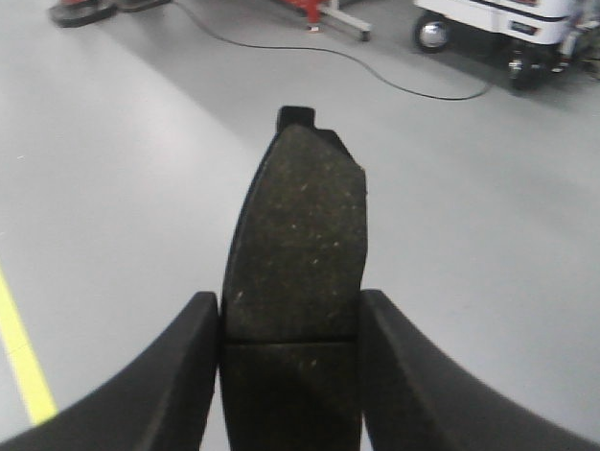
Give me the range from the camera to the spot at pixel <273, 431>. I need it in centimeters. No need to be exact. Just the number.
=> 12
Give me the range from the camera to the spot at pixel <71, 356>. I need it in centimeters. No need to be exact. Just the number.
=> 126
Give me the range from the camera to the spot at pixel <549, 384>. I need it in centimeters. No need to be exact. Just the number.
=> 115
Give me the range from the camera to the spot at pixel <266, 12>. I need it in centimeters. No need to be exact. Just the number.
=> 278
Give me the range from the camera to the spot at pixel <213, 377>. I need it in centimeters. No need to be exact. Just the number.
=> 11
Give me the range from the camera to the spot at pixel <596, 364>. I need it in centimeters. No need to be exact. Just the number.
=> 117
